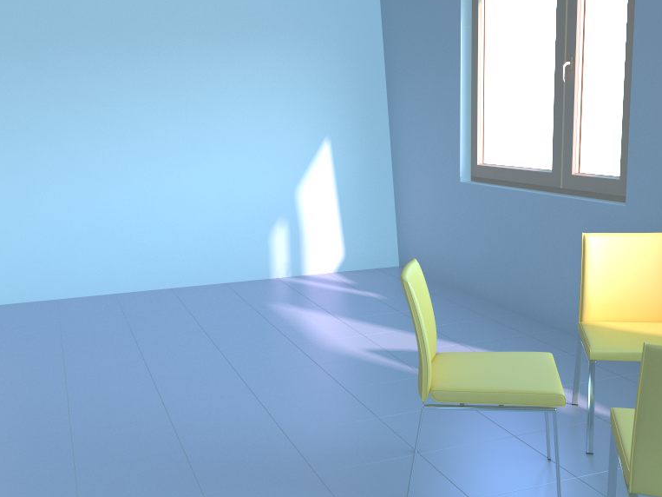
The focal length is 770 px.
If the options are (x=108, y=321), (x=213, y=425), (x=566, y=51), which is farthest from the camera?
(x=108, y=321)

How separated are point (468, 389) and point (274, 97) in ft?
12.1

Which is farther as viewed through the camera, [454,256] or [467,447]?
[454,256]

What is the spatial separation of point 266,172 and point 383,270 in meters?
1.14

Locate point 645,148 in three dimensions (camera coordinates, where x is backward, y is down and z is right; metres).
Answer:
(-3.46, -0.44, 1.37)

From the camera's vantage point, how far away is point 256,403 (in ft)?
10.6

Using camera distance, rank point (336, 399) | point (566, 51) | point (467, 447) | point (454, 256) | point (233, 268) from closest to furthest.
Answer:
point (467, 447), point (336, 399), point (566, 51), point (454, 256), point (233, 268)

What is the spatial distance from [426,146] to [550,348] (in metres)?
1.96

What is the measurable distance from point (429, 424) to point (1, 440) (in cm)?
166

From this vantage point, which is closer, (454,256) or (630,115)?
(630,115)

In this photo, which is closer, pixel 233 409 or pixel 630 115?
pixel 233 409

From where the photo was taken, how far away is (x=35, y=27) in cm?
498

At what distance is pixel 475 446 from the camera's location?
9.11ft

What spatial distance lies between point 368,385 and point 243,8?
318cm

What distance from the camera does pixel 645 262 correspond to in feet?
9.70

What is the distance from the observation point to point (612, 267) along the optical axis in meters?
2.97

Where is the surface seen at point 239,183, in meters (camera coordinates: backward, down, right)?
(-5.48, -0.46, -0.66)

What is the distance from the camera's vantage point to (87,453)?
9.10 feet

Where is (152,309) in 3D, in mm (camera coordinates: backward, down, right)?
(-4833, 389, -1137)

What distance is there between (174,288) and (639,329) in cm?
340

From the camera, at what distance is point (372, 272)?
5739mm

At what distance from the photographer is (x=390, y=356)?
379 cm

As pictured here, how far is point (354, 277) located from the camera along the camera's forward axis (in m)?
5.58
